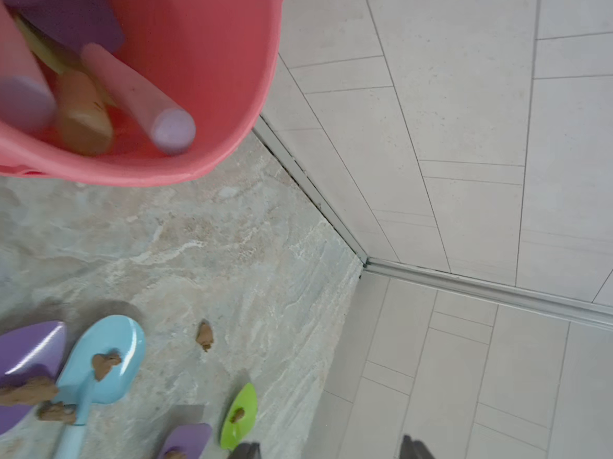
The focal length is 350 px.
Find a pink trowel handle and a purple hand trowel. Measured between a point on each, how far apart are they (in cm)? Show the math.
Pink trowel handle: at (164, 119), depth ≈ 18.4 cm
Purple hand trowel: at (188, 439), depth ≈ 44.2 cm
Gap across the image ≈ 29.9 cm
Depth gap = 44.2 - 18.4 = 25.8 cm
Straight-line distance = √(gap across the image² + depth gap²) = √(29.9² + 25.8²) = 39.5 cm
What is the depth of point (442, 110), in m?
0.377
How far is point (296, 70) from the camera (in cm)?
40.3
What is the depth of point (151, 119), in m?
0.183
